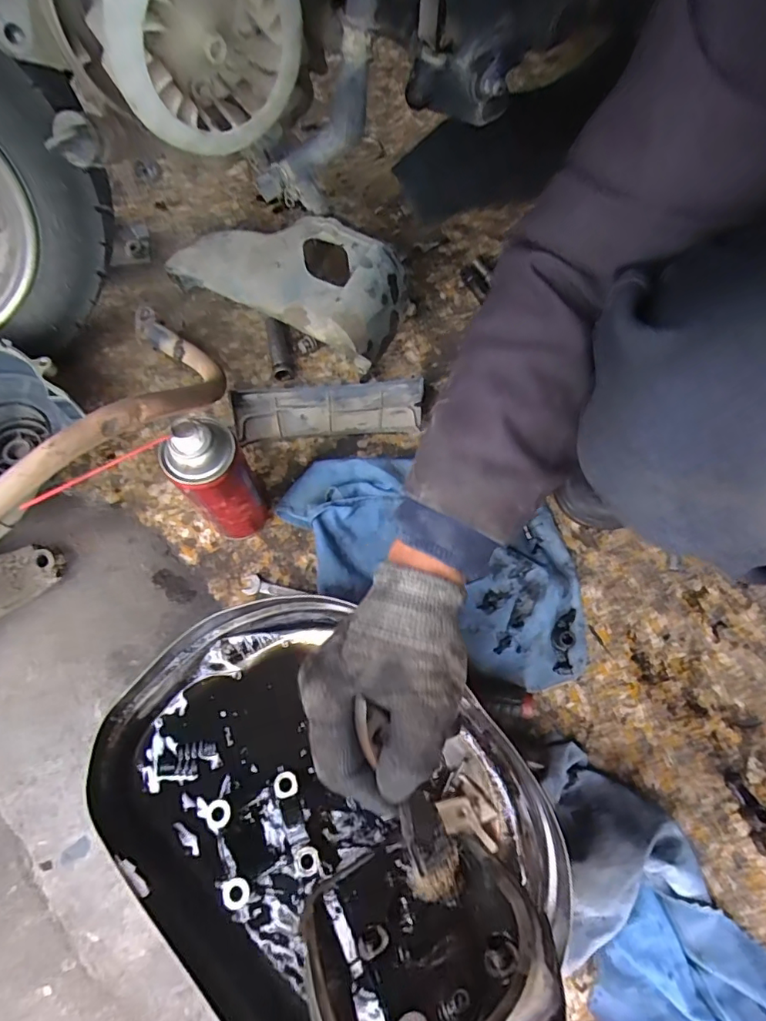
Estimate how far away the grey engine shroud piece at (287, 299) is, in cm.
57.8
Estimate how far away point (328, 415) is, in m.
0.54
